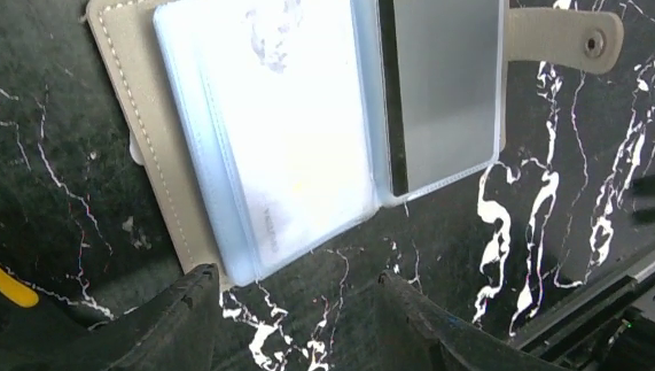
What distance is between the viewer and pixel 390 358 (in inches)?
4.82

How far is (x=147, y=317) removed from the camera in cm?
9.8

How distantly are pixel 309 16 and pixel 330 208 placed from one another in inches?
2.66

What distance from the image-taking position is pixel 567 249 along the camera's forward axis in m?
0.323

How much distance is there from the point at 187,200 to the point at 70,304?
0.052 m

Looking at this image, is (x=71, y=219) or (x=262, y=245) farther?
(x=262, y=245)

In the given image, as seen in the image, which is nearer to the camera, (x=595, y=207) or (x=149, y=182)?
(x=149, y=182)

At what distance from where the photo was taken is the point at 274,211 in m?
0.170

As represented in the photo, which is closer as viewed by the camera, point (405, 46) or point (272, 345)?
point (405, 46)

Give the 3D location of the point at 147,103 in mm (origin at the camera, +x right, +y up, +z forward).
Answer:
(-52, 24, 143)

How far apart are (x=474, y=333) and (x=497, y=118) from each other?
14.3 centimetres

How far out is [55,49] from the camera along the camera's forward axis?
0.436ft

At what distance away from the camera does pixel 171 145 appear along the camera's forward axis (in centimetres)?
15.1

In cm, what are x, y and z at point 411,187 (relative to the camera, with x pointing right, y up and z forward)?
(3.4, -0.1, 20.6)

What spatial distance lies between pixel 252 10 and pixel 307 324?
135mm

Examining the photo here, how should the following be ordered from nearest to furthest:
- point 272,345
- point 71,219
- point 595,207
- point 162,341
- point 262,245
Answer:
1. point 162,341
2. point 71,219
3. point 262,245
4. point 272,345
5. point 595,207

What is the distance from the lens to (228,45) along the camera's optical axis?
0.467 feet

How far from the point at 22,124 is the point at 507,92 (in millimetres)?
201

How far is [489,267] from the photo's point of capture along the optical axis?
28.0 centimetres

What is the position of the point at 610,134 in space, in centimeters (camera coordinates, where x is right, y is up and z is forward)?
(16.7, 2.9, 30.3)

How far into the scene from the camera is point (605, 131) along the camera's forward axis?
11.70 inches

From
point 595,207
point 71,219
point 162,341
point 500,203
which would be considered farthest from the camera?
point 595,207

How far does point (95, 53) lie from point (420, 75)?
0.365 ft
